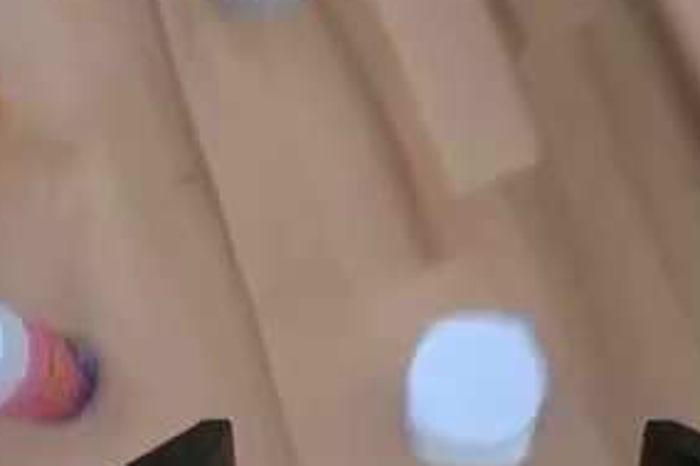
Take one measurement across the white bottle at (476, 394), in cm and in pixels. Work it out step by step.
Physical size ~ 4.0 cm
Edges: (405, 394), (545, 394)
Apparent size = 545 - 405 = 140 px
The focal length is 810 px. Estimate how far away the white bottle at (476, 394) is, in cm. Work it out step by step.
Depth = focal length * physical size / apparent size = 810 * 4.0 / 140 = 23.1 cm
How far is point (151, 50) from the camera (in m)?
0.37
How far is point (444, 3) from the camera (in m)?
0.35
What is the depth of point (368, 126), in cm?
34.6
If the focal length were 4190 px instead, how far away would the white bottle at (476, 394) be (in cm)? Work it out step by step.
Depth = focal length * physical size / apparent size = 4190 * 4.0 / 140 = 119.7 cm
